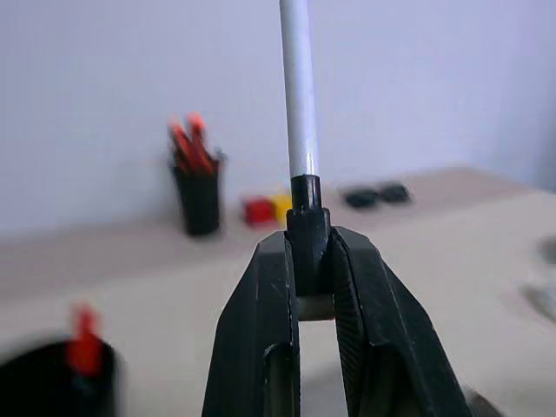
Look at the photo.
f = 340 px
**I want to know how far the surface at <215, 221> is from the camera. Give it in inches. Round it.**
21 inches.

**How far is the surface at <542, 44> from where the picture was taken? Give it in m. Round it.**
0.81 metres.

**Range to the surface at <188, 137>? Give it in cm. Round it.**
50 centimetres.

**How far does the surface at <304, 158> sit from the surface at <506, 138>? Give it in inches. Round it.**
39 inches.

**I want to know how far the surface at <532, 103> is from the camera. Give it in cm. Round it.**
87 centimetres.

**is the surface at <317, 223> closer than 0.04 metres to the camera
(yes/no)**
No.

